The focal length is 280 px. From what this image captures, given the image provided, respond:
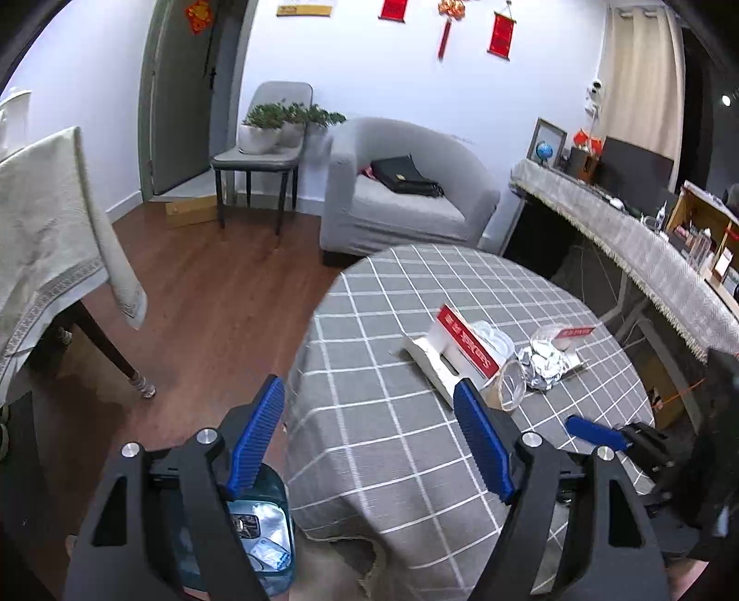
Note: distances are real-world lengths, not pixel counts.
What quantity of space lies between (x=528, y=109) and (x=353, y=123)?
107.7 centimetres

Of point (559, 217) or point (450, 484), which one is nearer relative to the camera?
point (450, 484)

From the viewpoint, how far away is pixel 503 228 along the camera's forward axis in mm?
1542

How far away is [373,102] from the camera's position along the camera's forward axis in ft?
4.153

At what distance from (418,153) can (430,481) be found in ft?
4.927

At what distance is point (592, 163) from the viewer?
3.821ft

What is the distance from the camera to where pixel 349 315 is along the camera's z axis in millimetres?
276

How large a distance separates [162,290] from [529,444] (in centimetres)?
126.0

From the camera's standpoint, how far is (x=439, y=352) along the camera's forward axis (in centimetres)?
25.4

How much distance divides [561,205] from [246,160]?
1.477 metres

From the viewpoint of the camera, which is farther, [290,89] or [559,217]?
[559,217]

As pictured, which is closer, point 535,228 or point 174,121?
point 535,228

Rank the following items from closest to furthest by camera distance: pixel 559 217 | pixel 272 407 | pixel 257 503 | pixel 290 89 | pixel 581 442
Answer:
pixel 272 407, pixel 581 442, pixel 257 503, pixel 290 89, pixel 559 217

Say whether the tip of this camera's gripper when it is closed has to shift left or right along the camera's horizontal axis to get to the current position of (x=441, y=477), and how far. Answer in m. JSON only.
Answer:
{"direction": "right", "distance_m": 0.051}

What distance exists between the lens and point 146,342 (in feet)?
2.446

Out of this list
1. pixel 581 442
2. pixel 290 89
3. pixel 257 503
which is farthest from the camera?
pixel 290 89

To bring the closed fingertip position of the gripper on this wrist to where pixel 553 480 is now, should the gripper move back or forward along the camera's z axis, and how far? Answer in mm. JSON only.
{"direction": "back", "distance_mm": 76}

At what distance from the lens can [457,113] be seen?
4.187 feet

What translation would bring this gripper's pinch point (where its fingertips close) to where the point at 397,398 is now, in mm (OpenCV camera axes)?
(23, 37, 83)

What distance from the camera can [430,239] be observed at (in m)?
1.126

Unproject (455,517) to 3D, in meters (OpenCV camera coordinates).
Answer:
(0.058, 0.139, 0.143)

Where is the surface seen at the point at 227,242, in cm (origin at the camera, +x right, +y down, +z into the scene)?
(-71.4, -32.1, 128.7)

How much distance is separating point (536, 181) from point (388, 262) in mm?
1414

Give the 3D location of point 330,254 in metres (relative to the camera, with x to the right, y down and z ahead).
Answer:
(-0.183, -0.255, 1.359)

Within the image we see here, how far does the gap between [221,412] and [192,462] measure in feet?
2.401

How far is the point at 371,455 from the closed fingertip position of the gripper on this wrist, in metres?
0.078

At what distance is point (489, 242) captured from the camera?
168.8cm
